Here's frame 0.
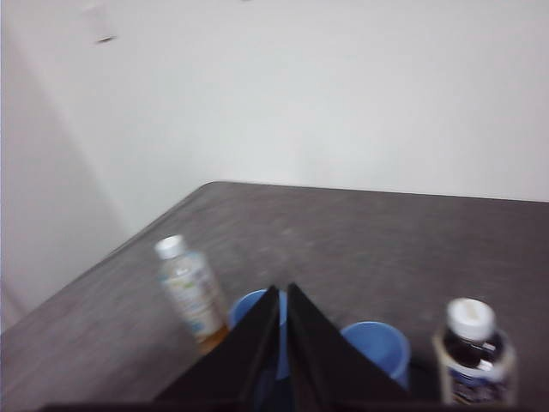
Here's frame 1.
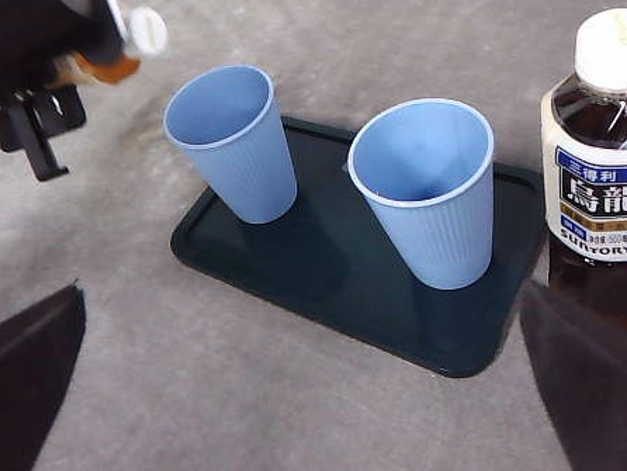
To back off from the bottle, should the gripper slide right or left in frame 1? left
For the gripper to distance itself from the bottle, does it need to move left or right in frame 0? left
